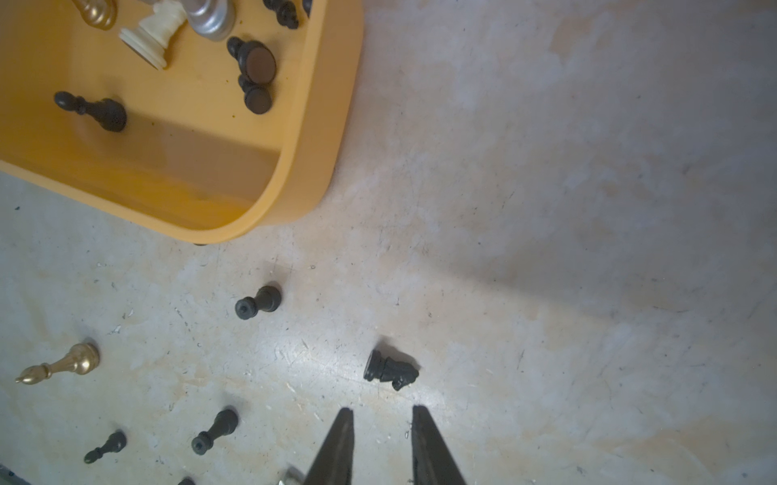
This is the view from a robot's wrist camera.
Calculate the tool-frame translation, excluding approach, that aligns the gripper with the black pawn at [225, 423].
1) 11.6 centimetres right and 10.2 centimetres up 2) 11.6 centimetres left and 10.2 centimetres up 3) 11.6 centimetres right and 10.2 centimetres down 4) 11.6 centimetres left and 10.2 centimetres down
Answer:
4
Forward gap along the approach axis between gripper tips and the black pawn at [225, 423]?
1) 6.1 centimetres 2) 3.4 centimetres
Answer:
1
